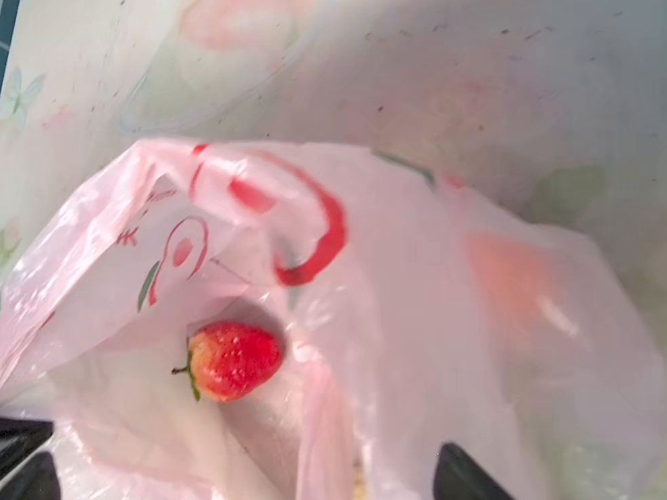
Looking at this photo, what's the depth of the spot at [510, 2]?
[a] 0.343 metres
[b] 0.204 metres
[a] 0.343 metres
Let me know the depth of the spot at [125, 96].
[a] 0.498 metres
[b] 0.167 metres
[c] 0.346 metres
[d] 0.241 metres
[a] 0.498 metres
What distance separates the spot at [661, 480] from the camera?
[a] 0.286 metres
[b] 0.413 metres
[a] 0.286 metres
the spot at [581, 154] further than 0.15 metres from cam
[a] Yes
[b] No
[a] Yes
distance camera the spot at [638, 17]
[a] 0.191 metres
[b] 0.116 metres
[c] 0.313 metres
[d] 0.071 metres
[c] 0.313 metres
